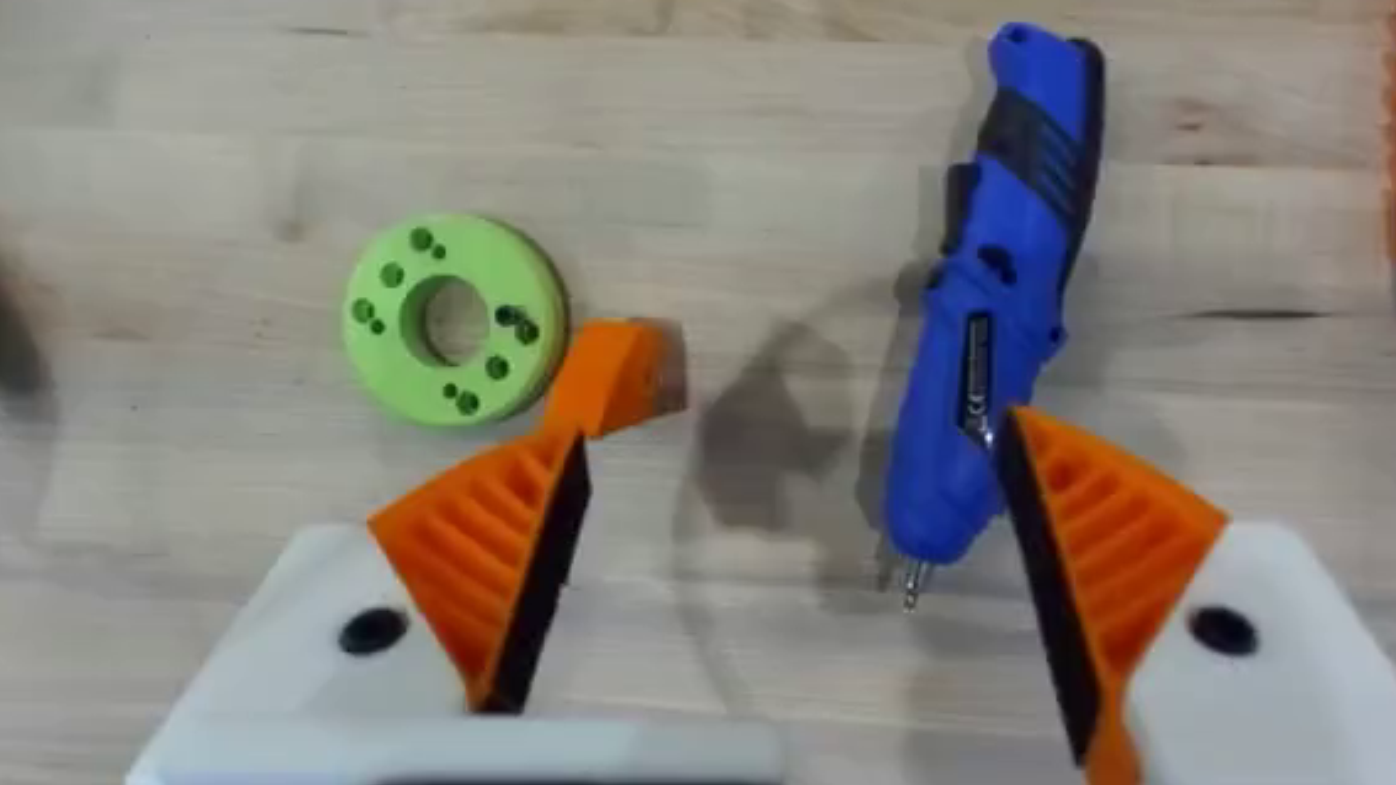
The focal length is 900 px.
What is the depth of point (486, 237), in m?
0.363
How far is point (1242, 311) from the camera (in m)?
0.360
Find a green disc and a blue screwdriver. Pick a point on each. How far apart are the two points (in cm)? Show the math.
Green disc: pixel (434, 249), depth ≈ 36.6 cm
Blue screwdriver: pixel (1020, 193), depth ≈ 32.8 cm
Gap in the image plane ≈ 22.8 cm
Depth gap = 36.6 - 32.8 = 3.8 cm
Distance = sqrt(gap in the image plane^2 + depth gap^2) = sqrt(22.8^2 + 3.8^2) = 23.1 cm
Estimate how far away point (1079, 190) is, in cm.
33.0
